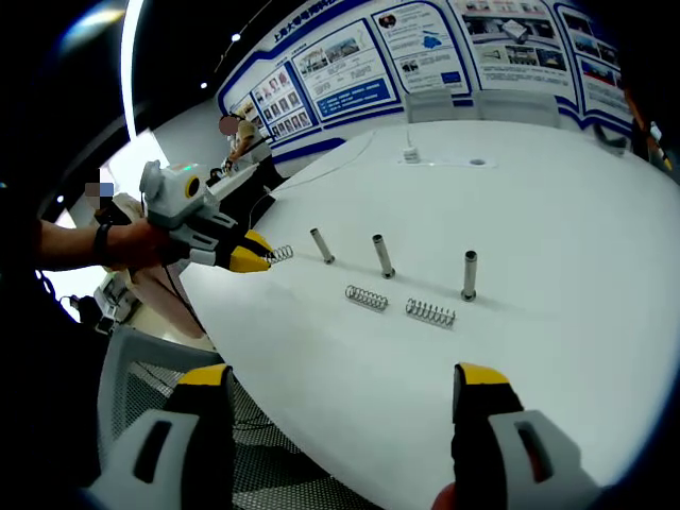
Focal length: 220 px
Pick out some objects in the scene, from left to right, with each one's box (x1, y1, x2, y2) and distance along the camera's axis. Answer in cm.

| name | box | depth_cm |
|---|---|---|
| information poster board | [230, 94, 270, 137] | 302.4 |
| information poster board | [251, 66, 312, 140] | 263.1 |
| metal pin | [310, 228, 335, 265] | 33.2 |
| metal pin | [372, 234, 395, 278] | 26.8 |
| mesh chair | [405, 88, 458, 123] | 144.9 |
| metal pin | [461, 251, 477, 302] | 20.1 |

